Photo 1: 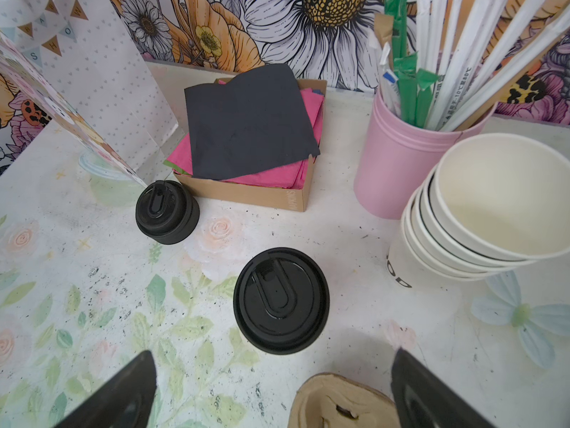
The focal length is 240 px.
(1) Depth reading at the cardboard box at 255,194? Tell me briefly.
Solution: Roughly 357 millimeters.
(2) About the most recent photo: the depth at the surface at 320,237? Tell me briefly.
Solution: Roughly 352 millimeters.
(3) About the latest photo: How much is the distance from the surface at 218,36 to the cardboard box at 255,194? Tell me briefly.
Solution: Roughly 368 millimeters.
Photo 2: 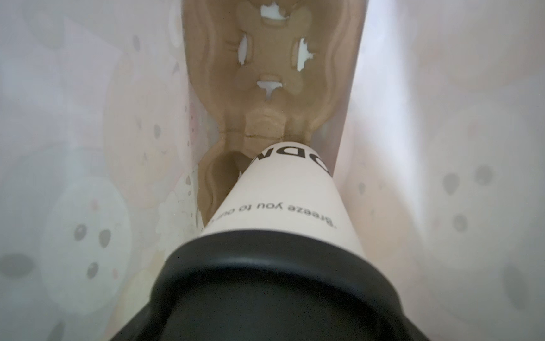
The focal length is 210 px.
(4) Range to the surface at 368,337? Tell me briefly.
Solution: 55 millimeters, roughly.
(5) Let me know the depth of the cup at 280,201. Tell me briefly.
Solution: Depth: 75 millimeters.
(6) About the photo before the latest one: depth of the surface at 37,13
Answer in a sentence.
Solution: I'd say 219 millimeters.
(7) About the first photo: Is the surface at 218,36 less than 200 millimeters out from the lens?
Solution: No
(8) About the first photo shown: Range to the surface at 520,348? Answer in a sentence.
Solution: It's roughly 274 millimeters from the lens.
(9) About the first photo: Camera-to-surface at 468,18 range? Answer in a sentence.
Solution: The camera is 231 millimeters from the surface at 468,18.
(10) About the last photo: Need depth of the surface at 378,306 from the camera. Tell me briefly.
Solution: About 58 millimeters from the camera.
